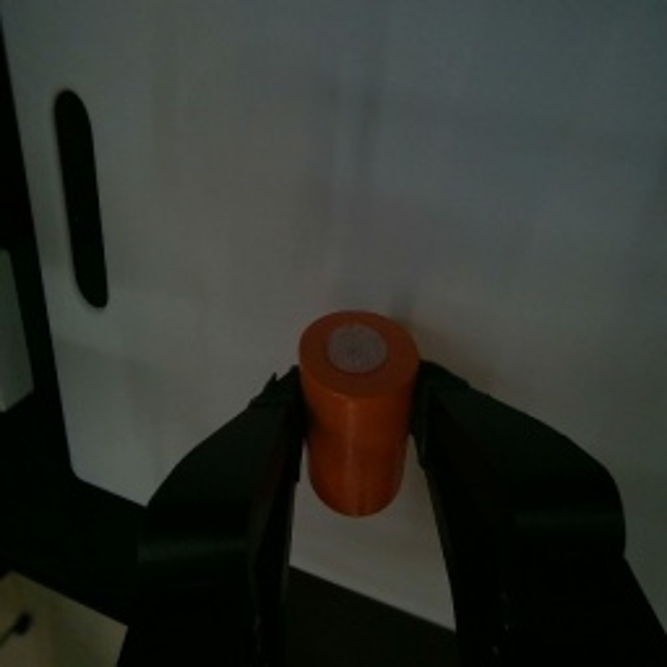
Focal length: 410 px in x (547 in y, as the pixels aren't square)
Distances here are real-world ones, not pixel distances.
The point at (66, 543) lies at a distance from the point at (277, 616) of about 269 millimeters.
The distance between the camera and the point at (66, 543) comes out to 291 millimeters.
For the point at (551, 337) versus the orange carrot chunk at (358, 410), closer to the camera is the orange carrot chunk at (358, 410).
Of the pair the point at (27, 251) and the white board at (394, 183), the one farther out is the point at (27, 251).
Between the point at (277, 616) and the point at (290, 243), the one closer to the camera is the point at (277, 616).
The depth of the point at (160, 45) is 166 millimeters.
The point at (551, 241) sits 145 millimeters from the camera.
